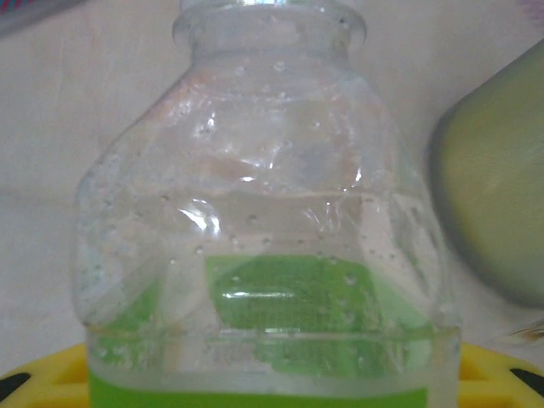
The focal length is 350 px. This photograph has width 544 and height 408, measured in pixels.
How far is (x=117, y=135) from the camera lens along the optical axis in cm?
22.9

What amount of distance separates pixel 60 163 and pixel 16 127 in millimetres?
35

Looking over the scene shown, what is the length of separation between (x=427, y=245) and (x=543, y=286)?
0.258ft

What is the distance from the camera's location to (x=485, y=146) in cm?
22.2

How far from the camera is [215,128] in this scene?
252 mm

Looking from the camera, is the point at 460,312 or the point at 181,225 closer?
the point at 181,225

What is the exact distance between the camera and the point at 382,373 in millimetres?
71

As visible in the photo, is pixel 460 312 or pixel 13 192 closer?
pixel 13 192

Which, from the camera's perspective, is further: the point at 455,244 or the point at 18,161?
the point at 455,244

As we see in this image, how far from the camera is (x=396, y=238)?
277mm

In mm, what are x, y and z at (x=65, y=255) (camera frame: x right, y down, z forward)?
(-122, 31, 201)

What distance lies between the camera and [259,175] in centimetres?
25.0

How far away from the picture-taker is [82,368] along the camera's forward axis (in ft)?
0.208

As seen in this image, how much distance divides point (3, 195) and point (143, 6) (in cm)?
17.0

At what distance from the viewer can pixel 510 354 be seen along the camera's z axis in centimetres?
28.3

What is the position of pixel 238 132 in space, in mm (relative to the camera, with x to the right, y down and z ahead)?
(-25, -53, 256)

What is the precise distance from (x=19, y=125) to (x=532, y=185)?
1.004 feet
